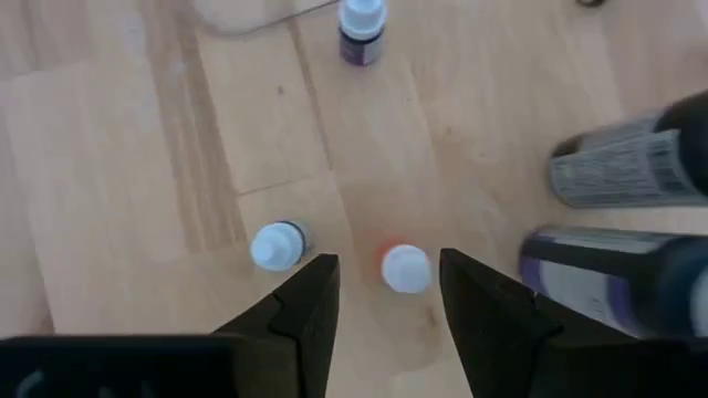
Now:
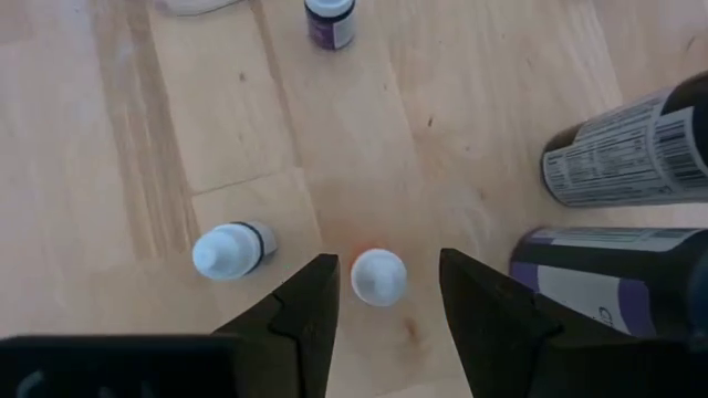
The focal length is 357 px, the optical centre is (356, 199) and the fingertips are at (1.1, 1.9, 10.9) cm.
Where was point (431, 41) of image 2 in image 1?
[450, 58]
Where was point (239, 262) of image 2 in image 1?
[289, 256]
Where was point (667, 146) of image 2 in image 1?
[657, 160]
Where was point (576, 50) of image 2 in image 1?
[582, 65]
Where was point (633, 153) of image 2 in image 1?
[628, 164]
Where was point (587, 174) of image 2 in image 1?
[589, 180]
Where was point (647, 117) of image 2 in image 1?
[640, 135]
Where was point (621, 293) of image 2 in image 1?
[609, 289]
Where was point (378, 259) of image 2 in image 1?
[405, 253]
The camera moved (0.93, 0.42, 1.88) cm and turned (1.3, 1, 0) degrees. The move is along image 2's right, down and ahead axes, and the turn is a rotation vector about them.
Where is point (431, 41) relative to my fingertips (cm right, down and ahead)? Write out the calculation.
Match in image 1: (450, 58)
Lens distortion: small
With the camera's turn undone = (450, 58) rotated by (-1.3, -1, 0) degrees = (443, 68)
Shift in y = 68 - 41 = 27 px
Pixels from centre = 68 - 199 = -131 px
Depth = (focal length * move down - pixels from centre * move ahead) / shift = (357 * 0.42 - (-131) * 1.88) / 27 = (149.94 - (-246.28)) / 27 = 396.22 / 27 = 14.7 cm
Right of the camera = (x - centre x) * depth / focal length = (431 - 356) * 14.7 / 357 = 3.1 cm
Down from the camera = (y - centre y) * depth / focal length = (41 - 199) * 14.7 / 357 = -6.5 cm
From the fingertips = (right, down, depth) - fingertips = (3.1, -6.5, 14.7) - (1.1, 1.9, 10.9) = (2.0, -8.4, 3.8) cm
If I closed now, would that point be between the fingertips? no
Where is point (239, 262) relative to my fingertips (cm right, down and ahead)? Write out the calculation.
Match in image 1: (289, 256)
Lens distortion: small
With the camera's turn undone = (289, 256) rotated by (-1.3, -1, 0) degrees = (282, 265)
Shift in x = 282 - 239 = 43 px
Pixels from centre = 282 - 356 = -74 px
Depth = (focal length * move right - pixels from centre * move ahead) / shift = (357 * 0.93 - (-74) * 1.88) / 43 = (332.01 - (-139.12)) / 43 = 471.13 / 43 = 11.0 cm
Right of the camera = (x - centre x) * depth / focal length = (239 - 356) * 11.0 / 357 = -3.6 cm
Down from the camera = (y - centre y) * depth / focal length = (262 - 199) * 11.0 / 357 = 1.9 cm
From the fingertips = (right, down, depth) - fingertips = (-3.6, 1.9, 11.0) - (1.1, 1.9, 10.9) = (-4.7, 0.0, 0.1) cm
If I closed now, would that point be between the fingertips? maybe
